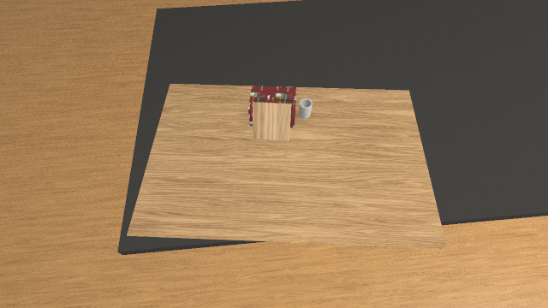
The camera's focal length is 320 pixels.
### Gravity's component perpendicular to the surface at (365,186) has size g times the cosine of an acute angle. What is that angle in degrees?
0 deg

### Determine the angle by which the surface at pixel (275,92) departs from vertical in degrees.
90 deg

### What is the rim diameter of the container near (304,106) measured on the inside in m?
0.024 m

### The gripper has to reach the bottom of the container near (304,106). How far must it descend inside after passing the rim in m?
0.035 m

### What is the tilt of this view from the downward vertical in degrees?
31 deg

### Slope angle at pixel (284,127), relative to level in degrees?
57 deg

